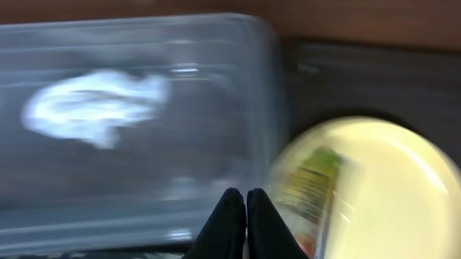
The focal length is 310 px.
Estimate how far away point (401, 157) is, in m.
0.285
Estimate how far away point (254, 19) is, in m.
0.311
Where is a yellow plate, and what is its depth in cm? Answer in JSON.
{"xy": [407, 217], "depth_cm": 27.8}
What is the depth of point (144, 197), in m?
0.269
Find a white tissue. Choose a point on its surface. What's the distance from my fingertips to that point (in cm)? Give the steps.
Where the fingertips would meet: pixel (237, 205), depth ≈ 9.5 cm
White tissue: pixel (100, 101), depth ≈ 25.9 cm
Forward = object depth − fingertip depth = 25.9 − 9.5 = 16.4 cm
Right of the fingertips ≈ -11.7 cm
Down from the fingertips ≈ -2.9 cm
Straight-line distance = √(forward² + right² + down²) = √(16.4² + (-11.7)² + (-2.9)²) = 20.4 cm
